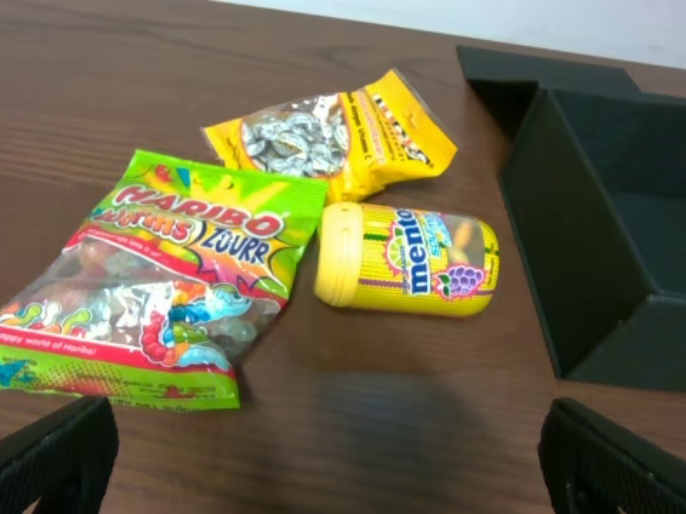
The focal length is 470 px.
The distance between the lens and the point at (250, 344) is 246 mm.
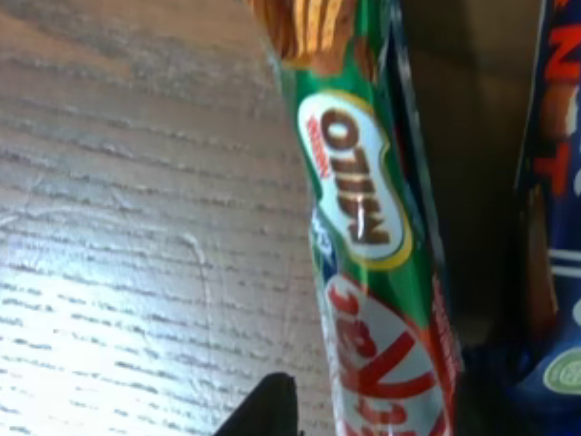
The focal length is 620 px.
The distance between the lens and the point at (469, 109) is 117 mm.
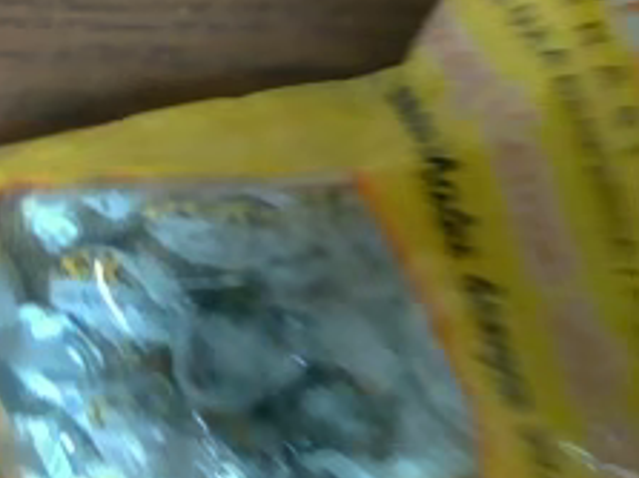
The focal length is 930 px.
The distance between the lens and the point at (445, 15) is 113 mm.
